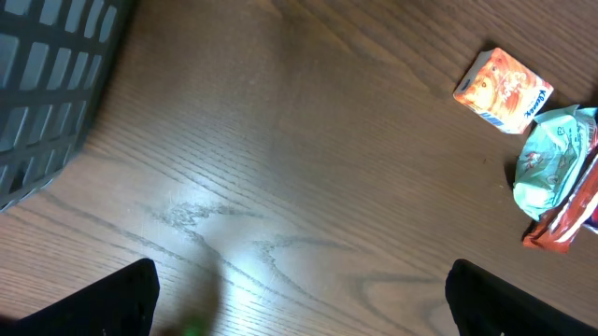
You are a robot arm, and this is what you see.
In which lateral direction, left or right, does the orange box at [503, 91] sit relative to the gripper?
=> right
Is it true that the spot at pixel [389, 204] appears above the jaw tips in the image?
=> yes
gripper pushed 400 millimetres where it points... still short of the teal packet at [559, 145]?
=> no
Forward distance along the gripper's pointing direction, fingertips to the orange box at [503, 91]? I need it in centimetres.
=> 22 centimetres
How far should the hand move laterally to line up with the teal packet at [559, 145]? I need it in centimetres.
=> 26 centimetres right
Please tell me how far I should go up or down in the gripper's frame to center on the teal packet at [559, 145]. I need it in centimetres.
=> 4 centimetres down
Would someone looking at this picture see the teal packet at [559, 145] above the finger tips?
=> yes
